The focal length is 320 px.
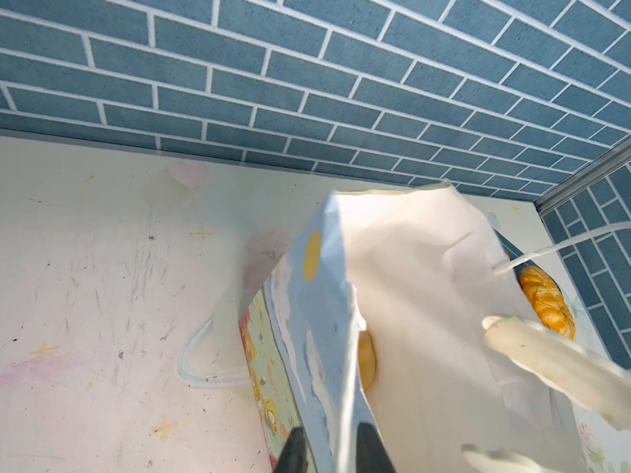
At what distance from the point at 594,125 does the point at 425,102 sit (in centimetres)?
39.7

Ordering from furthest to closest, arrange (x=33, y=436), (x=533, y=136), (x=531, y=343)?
1. (x=533, y=136)
2. (x=33, y=436)
3. (x=531, y=343)

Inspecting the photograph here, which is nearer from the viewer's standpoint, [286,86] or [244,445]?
[244,445]

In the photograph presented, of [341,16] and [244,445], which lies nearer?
[244,445]

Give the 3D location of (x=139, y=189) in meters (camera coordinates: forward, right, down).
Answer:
(0.453, -0.238, -0.058)

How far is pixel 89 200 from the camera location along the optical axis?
16.73 inches

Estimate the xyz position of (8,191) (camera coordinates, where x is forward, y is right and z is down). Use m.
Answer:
(0.400, -0.359, -0.049)

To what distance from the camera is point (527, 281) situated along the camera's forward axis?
1.867 feet

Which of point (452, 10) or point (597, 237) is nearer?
point (452, 10)

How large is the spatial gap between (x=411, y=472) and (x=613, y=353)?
2.374 feet

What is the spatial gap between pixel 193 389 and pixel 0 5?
0.393 meters

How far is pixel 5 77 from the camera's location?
37.9 cm

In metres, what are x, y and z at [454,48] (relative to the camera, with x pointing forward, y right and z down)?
(0.427, 0.184, -0.229)

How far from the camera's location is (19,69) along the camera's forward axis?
0.374 meters

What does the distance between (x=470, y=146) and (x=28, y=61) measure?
64.5 cm

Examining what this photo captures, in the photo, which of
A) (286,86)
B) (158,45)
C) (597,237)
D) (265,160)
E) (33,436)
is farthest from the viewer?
(597,237)

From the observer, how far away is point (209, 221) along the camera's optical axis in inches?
18.18

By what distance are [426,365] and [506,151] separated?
534 millimetres

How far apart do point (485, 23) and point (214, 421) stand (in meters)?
0.546

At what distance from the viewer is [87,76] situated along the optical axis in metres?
0.391

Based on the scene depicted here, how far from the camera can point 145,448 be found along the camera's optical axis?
1.050ft

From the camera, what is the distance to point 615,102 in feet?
1.862

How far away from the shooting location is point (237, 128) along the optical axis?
48.3cm
